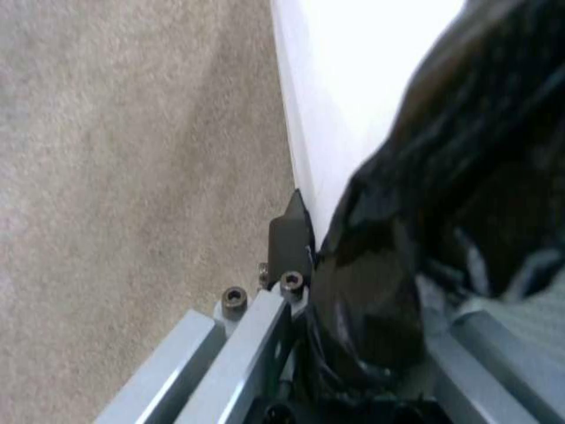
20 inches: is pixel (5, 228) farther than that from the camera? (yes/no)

No

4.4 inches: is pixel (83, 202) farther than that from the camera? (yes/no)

Yes

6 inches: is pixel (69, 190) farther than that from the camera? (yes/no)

Yes

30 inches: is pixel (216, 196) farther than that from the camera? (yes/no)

No

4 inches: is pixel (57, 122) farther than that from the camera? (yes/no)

Yes

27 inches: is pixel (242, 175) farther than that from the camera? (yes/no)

No

